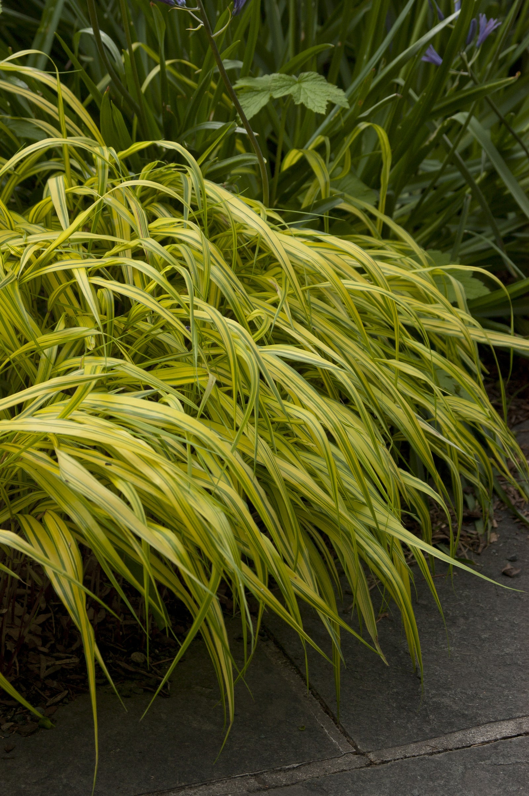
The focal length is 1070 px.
Give the true size of the green maple-shaped leaf at <291, 87> along its longest axis.
Answer: 0.13 m
Depth of the green maple-shaped leaf at <291, 87> from the viewer?
Answer: 1.27 m
